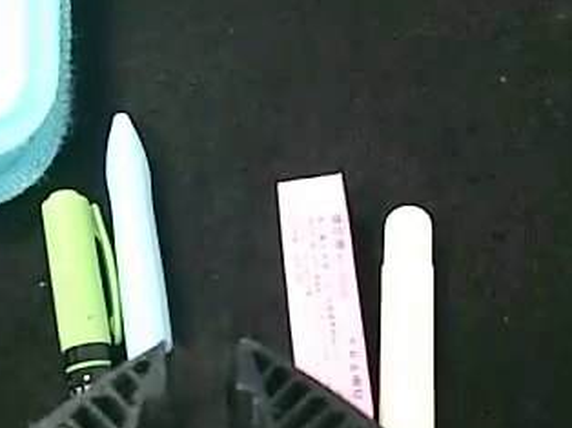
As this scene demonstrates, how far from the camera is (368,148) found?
21.7 cm

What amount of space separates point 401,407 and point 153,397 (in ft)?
0.266

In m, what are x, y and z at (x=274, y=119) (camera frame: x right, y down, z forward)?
(-0.003, -0.025, 0.222)

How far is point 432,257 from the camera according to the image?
20.4cm

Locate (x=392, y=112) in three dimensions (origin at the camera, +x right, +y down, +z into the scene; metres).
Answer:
(0.028, -0.027, 0.220)

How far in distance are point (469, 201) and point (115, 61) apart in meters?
0.104

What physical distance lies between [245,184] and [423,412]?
7.3 centimetres

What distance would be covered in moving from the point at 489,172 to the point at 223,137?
0.069 m

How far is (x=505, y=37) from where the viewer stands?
0.226 metres

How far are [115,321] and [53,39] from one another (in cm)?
7.5

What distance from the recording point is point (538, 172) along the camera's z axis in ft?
0.691

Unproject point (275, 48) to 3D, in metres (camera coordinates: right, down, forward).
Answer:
(-0.003, -0.045, 0.230)

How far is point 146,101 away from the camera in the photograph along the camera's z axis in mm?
227

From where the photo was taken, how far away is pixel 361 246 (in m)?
0.207

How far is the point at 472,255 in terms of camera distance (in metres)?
0.204

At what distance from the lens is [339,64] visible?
0.226 metres

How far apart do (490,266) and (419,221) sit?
20 mm

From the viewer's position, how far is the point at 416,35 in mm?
228
